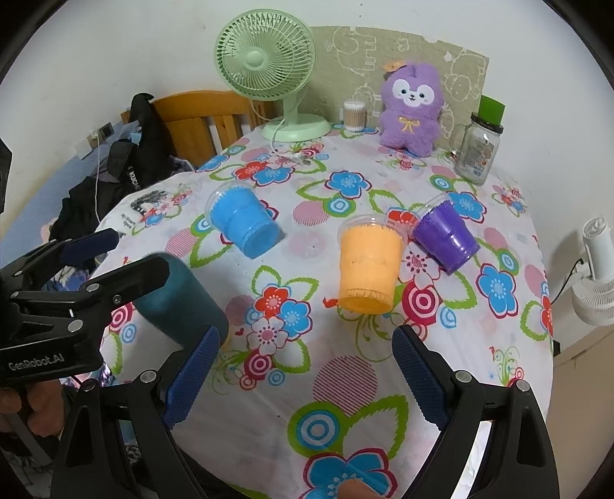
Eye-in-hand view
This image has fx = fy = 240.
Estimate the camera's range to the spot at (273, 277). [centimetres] approx. 27.4 centimetres
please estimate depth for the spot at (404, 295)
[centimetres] approx. 24.7 centimetres
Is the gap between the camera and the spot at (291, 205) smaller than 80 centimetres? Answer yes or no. yes
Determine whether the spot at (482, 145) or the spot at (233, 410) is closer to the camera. the spot at (233, 410)
